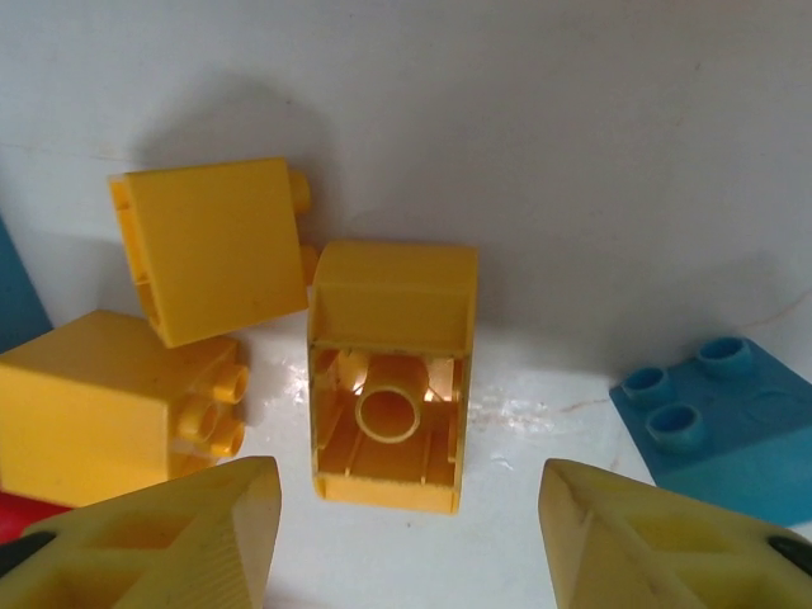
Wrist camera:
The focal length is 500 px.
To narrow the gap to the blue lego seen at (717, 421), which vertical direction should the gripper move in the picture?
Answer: Up.
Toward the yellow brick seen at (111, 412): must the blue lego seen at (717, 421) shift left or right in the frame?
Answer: Left.
